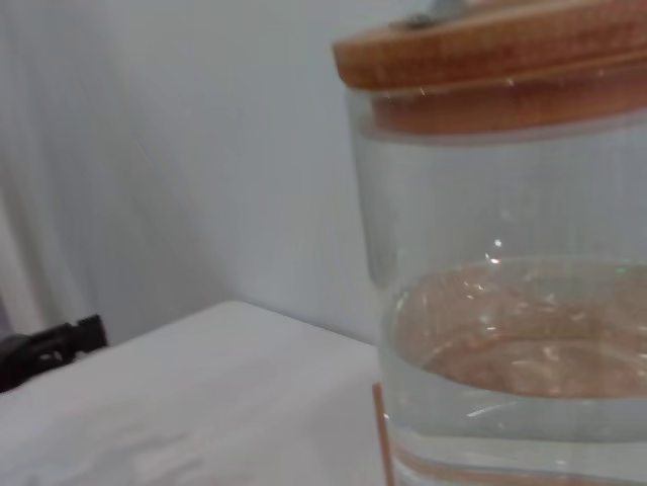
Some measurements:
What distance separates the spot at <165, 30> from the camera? The depth is 78.6 cm.
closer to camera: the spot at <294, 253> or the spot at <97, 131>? It's the spot at <294, 253>.
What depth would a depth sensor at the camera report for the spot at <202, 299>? The depth is 93.4 cm.
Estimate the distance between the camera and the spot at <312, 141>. Looks like 65.3 cm.
